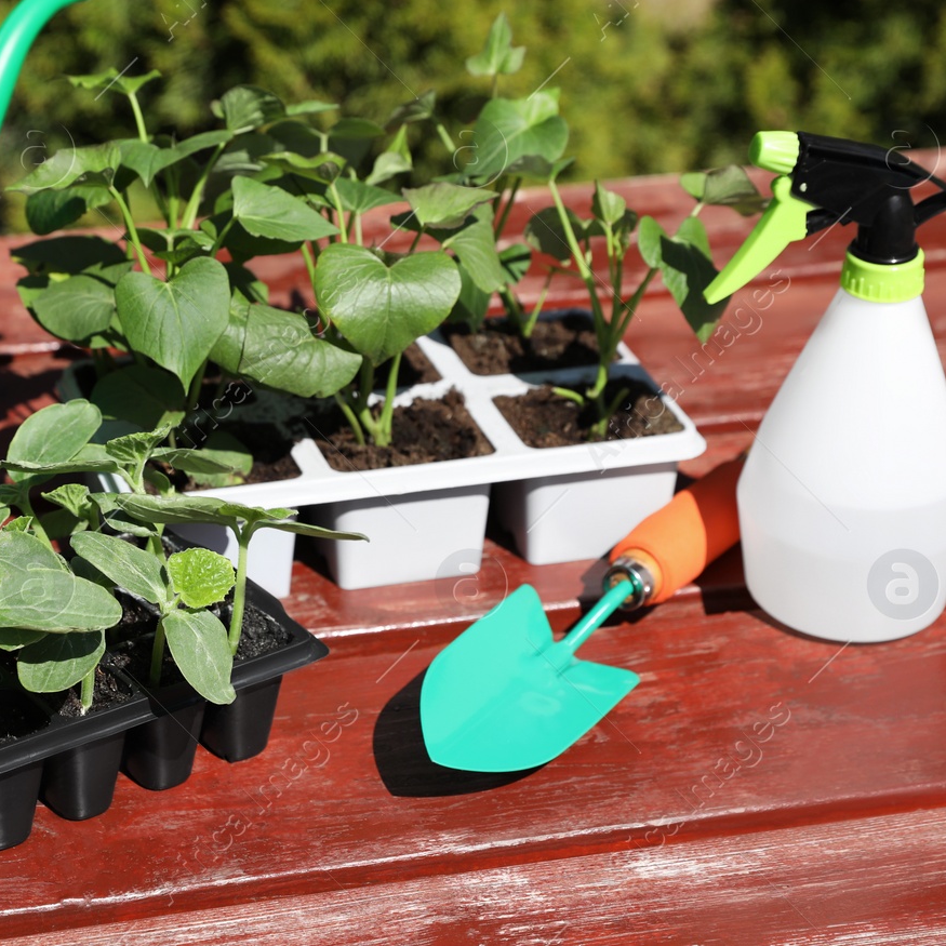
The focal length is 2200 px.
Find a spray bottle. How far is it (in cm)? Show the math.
Position in the image: (854, 409)
Edge pixels: (848, 142), (861, 640)
Size in the image = √((861 − 848)² + (640 − 142)²) = 498 px
True size ≈ 21.9 cm
Distance from the camera = focal length × true size / size in the image = 2200 × 21.9 / 498 = 96.7 cm
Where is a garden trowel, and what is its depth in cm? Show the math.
Position in the image: (543, 674)
Edge pixels: (432, 760), (740, 473)
Size in the image = √((740 − 432)² + (760 − 473)²) = 421 px
True size ≈ 18.5 cm
Distance from the camera = focal length × true size / size in the image = 2200 × 18.5 / 421 = 96.7 cm
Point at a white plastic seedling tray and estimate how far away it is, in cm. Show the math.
Position in the image: (460, 492)
Edge pixels: (102, 481), (704, 450)
Size in the image = √((704 − 102)² + (481 − 450)²) = 603 px
True size ≈ 28.4 cm
Distance from the camera = focal length × true size / size in the image = 2200 × 28.4 / 603 = 103.6 cm
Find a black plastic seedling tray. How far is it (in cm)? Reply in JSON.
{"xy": [82, 738], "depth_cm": 86.9}
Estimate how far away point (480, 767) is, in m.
0.916
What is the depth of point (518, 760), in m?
0.920
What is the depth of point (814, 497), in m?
0.977
